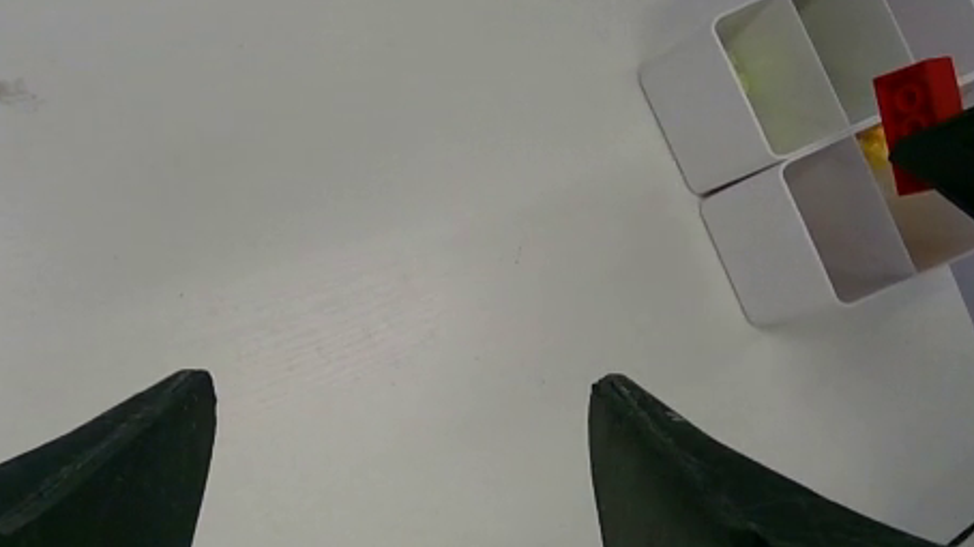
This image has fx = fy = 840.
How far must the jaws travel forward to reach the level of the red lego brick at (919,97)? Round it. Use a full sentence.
In the pointing direction, the distance still to close between the jaws and the red lego brick at (919,97) is 10 in.
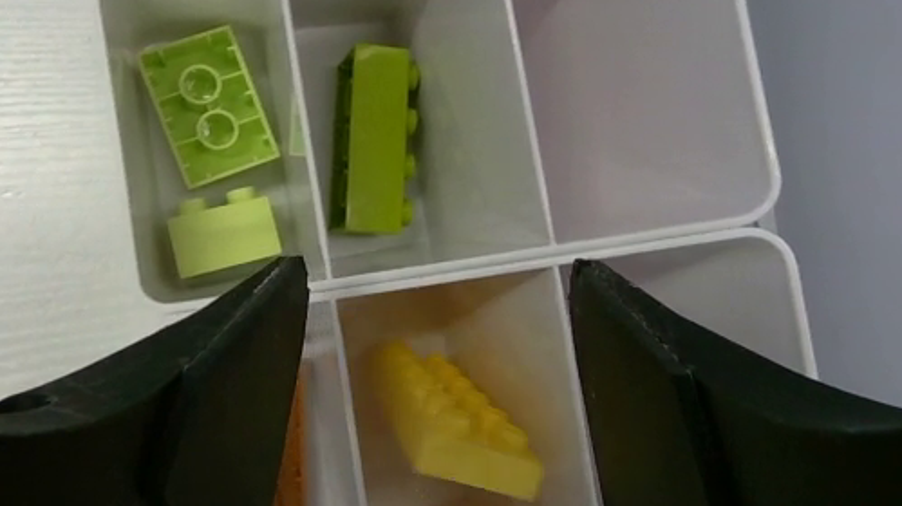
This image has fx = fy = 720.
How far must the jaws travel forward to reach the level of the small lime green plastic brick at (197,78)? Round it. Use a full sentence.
In the pointing direction, the distance still to close between the jaws and the small lime green plastic brick at (197,78) is 4 in.
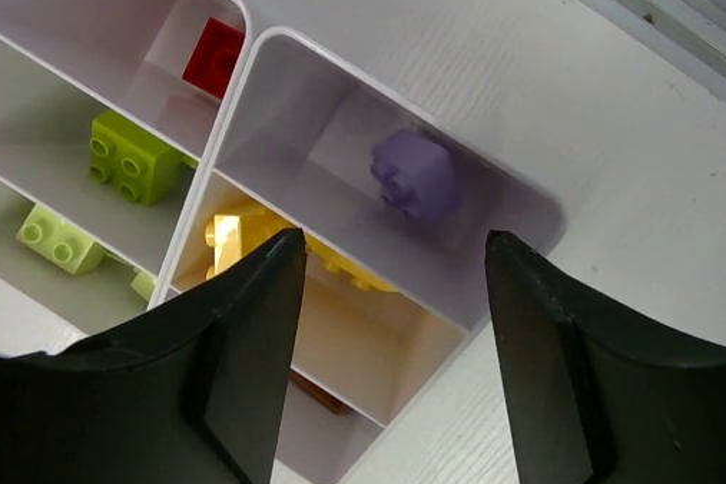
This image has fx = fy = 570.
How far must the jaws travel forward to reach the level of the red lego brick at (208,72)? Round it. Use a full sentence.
In the pointing direction, the distance still to close between the jaws and the red lego brick at (208,72) is 5 in.
